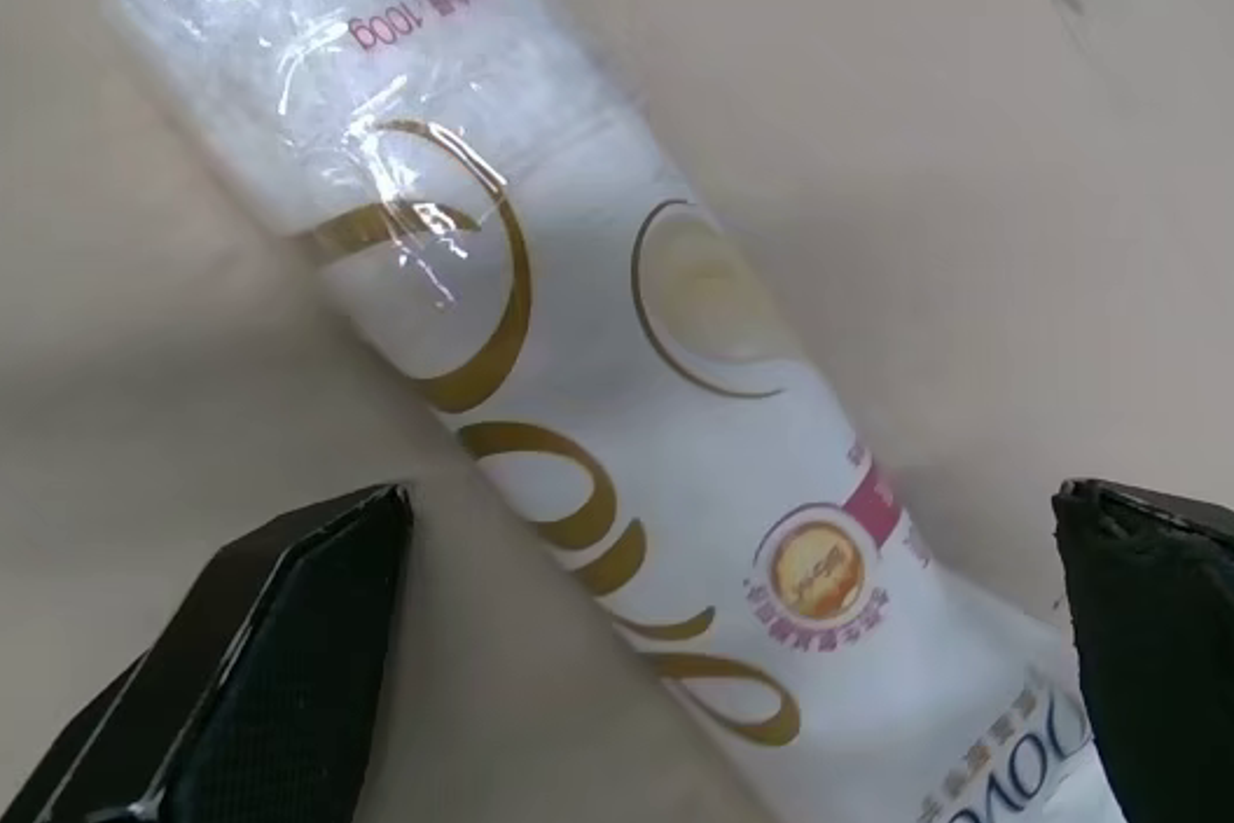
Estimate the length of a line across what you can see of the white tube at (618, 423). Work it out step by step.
Physical span ≈ 3.9 cm
Opposite edges: (513, 506), (772, 302)
Span in pixels = √((772 − 513)² + (506 − 302)²) = 330 px
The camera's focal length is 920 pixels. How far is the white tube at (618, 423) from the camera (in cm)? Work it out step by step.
Distance from the camera = focal length × physical span ÷ span in pixels = 920 × 3.9 ÷ 330 = 10.9 cm
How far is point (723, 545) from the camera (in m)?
0.103
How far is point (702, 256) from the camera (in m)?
0.104
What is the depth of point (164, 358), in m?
0.096
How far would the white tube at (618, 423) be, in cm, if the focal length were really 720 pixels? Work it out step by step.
Distance from the camera = focal length × physical span ÷ span in pixels = 720 × 3.9 ÷ 330 = 8.5 cm
